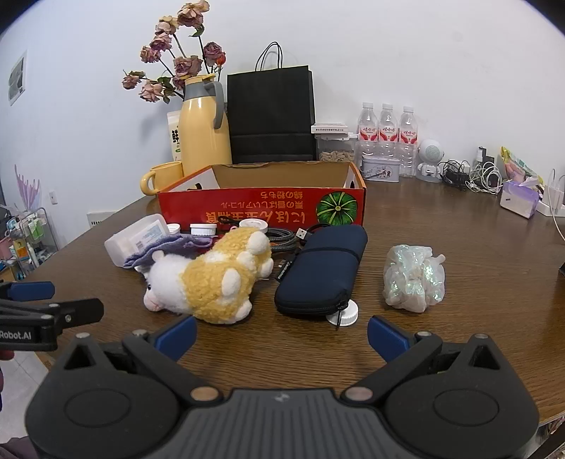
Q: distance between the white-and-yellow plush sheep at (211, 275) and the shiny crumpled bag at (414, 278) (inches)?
around 6.6 in
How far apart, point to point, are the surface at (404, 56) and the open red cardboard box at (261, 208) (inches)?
around 27.8 in
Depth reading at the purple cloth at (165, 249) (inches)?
around 10.0 in
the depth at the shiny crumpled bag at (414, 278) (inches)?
around 8.1 in
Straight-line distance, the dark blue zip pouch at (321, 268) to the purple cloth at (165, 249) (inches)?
around 6.3 in
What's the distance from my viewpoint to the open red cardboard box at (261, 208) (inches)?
around 14.9 in
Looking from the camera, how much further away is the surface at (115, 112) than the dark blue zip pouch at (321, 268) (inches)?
around 23.9 in
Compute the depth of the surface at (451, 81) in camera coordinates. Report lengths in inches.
around 22.3 in
